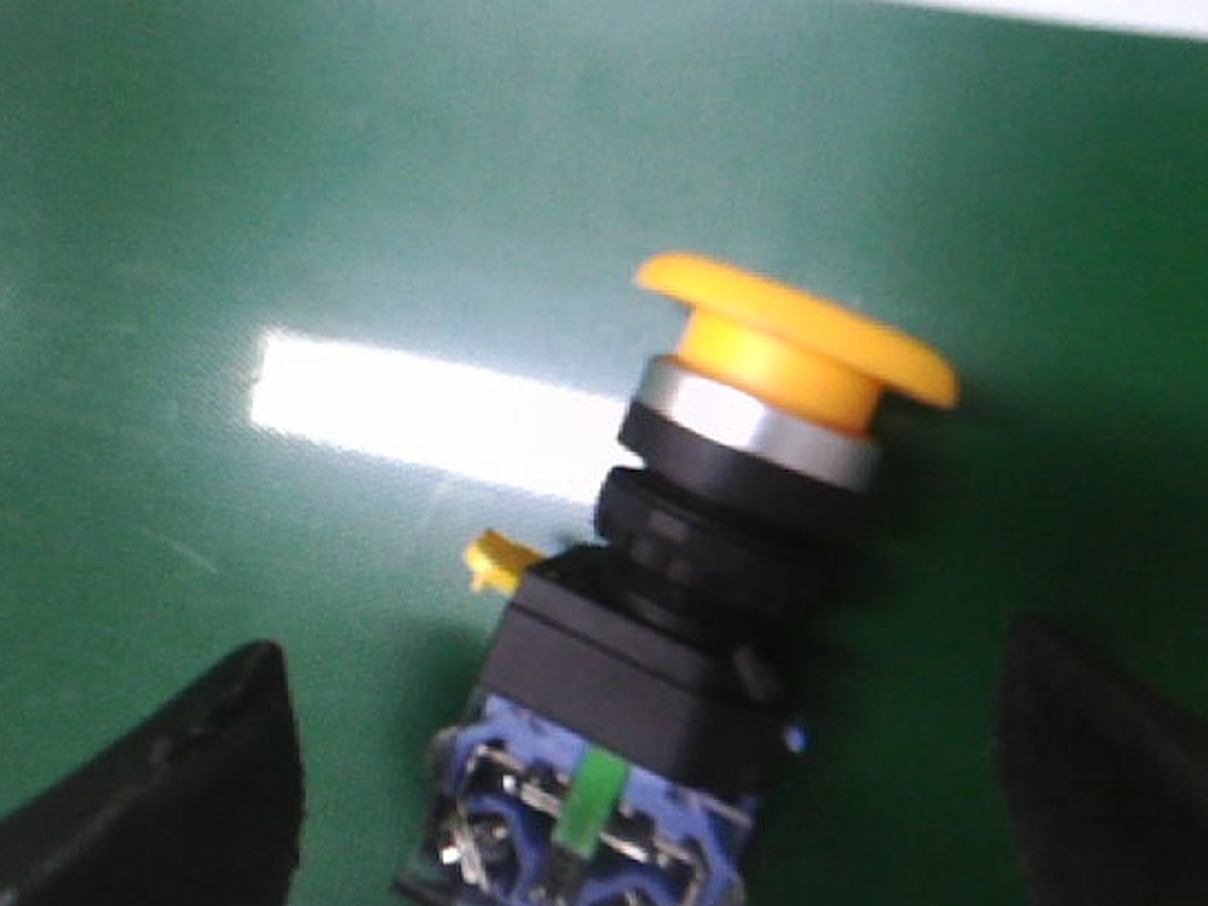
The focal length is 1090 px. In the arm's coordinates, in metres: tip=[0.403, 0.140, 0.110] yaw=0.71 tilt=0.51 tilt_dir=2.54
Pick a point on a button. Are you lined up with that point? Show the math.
Button: at (590, 798)
Where the gripper would land: (663, 716)
Offset right in the picture ≈ -0.009 m
Offset up in the picture ≈ -0.008 m
Picture right, in the arm's axes = (cos(yaw), sin(yaw)) = (cos(0.71), sin(0.71)) = (0.758, 0.652)
Picture up, in the arm's axes = (-sin(yaw), cos(yaw)) = (-0.652, 0.758)
Move = offset right * picture right + offset up * picture up = -0.009 * (0.758, 0.652) + (-0.008) * (-0.652, 0.758) = (-0.002, -0.012) m
New position = tip + move = (0.403, 0.140) + (-0.002, -0.012) = (0.401, 0.128) m
Distance to move = sqrt((-0.002)^2 + (-0.012)^2) = 0.012 m
Lined up (within 0.02 m)? 0.012 < 0.02, so yes
